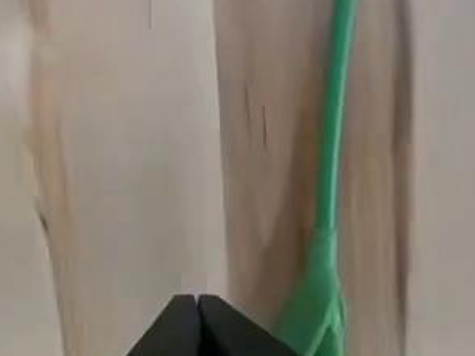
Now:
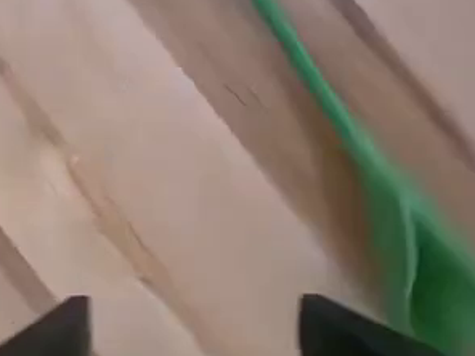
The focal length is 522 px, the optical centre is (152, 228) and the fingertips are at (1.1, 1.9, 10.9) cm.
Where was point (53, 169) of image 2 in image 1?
[18, 51]
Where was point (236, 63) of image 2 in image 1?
[271, 69]
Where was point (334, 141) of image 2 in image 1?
[306, 221]
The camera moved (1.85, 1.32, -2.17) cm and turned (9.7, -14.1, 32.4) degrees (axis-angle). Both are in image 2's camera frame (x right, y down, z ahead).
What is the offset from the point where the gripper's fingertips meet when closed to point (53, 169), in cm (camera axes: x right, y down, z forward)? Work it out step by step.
Match in image 1: (18, 51)
Lens distortion: small
With the camera's turn undone = (18, 51) rotated by (-9.7, 14.1, -32.4) degrees = (101, 204)
Disparity in x = 101 - 53 = 48 px
Pixels from centre = 101 - 152 = -51 px
Depth = (focal length * move right - pixels from centre * move ahead) / disparity = (522 * 1.85 - (-51) * (-2.17)) / 48 = (965.7 - 110.67) / 48 = 855.03 / 48 = 17.8 cm
Right of the camera = (x - centre x) * depth / focal length = (53 - 152) * 17.8 / 522 = -3.4 cm
Down from the camera = (y - centre y) * depth / focal length = (169 - 228) * 17.8 / 522 = -2.0 cm
From the fingertips = (right, down, depth) - fingertips = (-3.4, -2.0, 17.8) - (1.1, 1.9, 10.9) = (-4.5, -3.9, 6.9) cm
Is that point where the fingertips would close? no
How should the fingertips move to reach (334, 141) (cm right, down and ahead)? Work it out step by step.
Match in image 1: (306, 221)
Lens distortion: small
With the camera's turn undone = (306, 221) rotated by (-9.7, 14.1, -32.4) degrees = (446, 181)
Disparity in x = 446 - 334 = 112 px
Pixels from centre = 446 - 152 = 294 px
Depth = (focal length * move right - pixels from centre * move ahead) / disparity = (522 * 1.85 - 294 * (-2.17)) / 112 = (965.7 - (-637.98)) / 112 = 1603.68 / 112 = 14.3 cm
Right of the camera = (x - centre x) * depth / focal length = (334 - 152) * 14.3 / 522 = 5.0 cm
Down from the camera = (y - centre y) * depth / focal length = (141 - 228) * 14.3 / 522 = -2.4 cm
From the fingertips = (right, down, depth) - fingertips = (5.0, -2.4, 14.3) - (1.1, 1.9, 10.9) = (3.9, -4.3, 3.4) cm
Is that point where the fingertips would close? no
